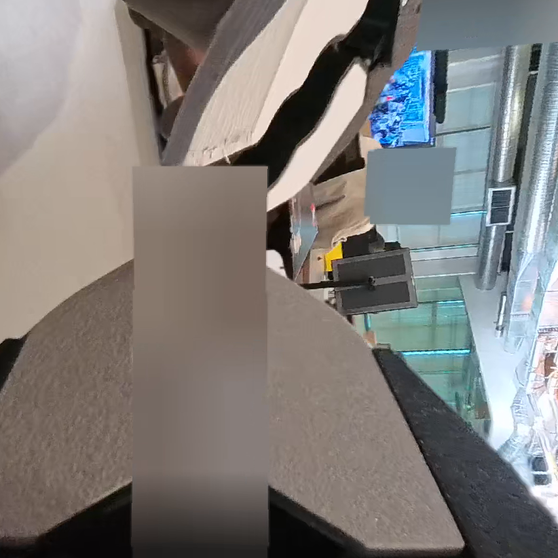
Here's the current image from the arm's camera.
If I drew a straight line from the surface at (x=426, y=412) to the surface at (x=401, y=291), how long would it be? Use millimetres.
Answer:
Just about 2124mm.
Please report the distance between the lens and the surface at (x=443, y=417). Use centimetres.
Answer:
Somewhere near 8.6cm.
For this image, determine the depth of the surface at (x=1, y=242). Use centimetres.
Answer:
I'd estimate 20.1cm.
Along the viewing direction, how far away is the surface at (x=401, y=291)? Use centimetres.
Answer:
Depth: 216.8cm.
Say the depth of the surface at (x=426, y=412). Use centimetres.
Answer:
The depth is 8.7cm.
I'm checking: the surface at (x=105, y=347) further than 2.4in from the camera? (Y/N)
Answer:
Y
